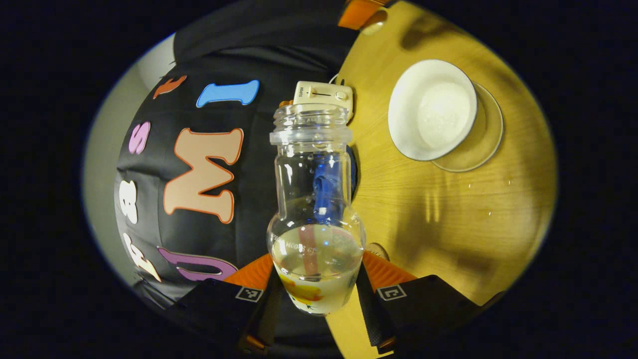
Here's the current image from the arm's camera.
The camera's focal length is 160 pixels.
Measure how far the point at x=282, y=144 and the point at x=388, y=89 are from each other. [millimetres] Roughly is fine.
262 millimeters.

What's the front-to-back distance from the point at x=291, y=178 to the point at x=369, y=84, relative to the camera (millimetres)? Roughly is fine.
207 millimeters.

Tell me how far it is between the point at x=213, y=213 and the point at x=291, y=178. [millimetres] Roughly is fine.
534 millimeters.

